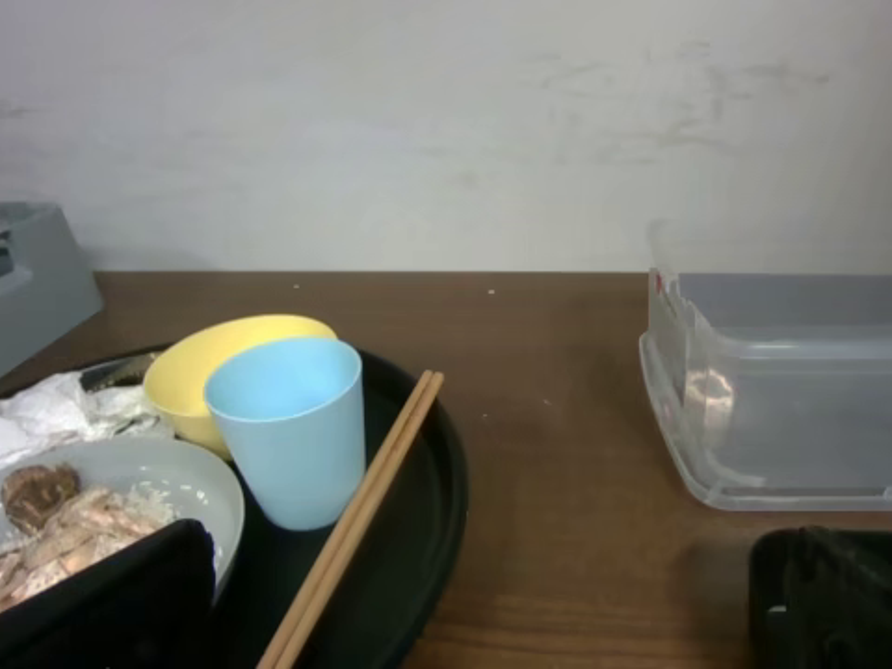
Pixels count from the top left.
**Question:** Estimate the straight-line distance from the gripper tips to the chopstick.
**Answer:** 8 inches, roughly.

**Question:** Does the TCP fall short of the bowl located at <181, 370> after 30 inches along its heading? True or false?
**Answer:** false

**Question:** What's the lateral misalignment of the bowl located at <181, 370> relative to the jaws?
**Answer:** Looks like 8 inches to the left.

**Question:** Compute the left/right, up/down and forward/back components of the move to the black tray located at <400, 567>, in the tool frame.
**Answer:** You'd move 2 inches to the left, 6 inches down and 6 inches forward.

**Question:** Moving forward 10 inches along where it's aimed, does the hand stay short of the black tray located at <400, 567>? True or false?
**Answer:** false

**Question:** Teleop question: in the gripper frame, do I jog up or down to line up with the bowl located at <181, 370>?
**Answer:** In the end effector's frame, pointing straight at the bowl located at <181, 370> requires the gripper to move down.

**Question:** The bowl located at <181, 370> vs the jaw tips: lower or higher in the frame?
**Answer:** In the frame, the bowl located at <181, 370> appears higher than the jaw tips.

